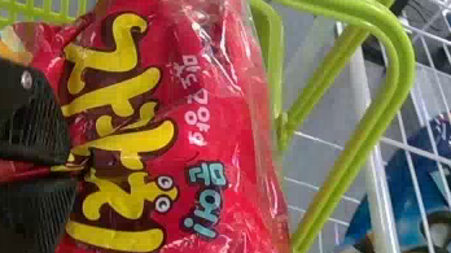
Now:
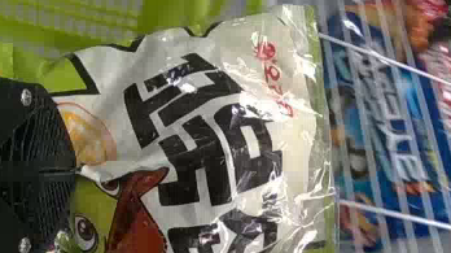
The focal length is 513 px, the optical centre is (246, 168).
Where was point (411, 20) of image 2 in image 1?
out of view
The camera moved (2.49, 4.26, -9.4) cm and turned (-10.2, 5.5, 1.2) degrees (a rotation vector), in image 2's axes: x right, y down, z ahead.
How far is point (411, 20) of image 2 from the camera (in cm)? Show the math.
Same point in image 1: out of view, so can't triangulate
Depth ~ 48.8 cm
